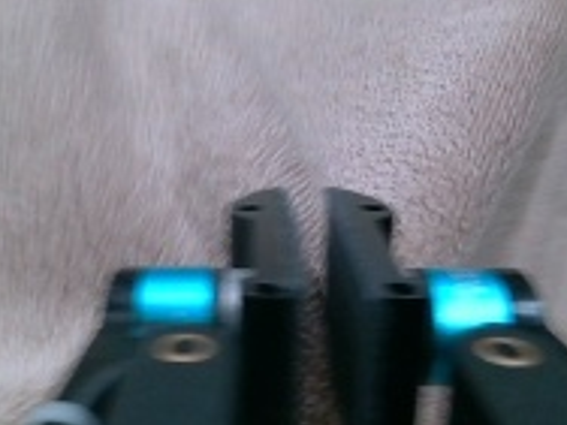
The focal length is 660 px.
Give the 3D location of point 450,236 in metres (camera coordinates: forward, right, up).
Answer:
(0.122, 0.030, -0.004)

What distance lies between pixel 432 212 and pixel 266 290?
0.05m

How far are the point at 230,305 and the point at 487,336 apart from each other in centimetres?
3.0

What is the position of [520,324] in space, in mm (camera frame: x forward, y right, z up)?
(80, 28, -13)

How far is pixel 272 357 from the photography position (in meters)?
0.08

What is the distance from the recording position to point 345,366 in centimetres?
8.9

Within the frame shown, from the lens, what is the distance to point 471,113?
14.4cm

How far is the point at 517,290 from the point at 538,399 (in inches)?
0.81

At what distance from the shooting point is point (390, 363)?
0.265ft

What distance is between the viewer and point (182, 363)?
6.8 cm

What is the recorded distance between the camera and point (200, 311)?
80 mm

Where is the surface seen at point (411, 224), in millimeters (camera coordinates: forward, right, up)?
(122, 23, -2)

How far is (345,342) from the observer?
0.291 ft

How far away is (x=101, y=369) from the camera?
7.2 centimetres

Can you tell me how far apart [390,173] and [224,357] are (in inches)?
2.87

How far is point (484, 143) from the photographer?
0.14 meters
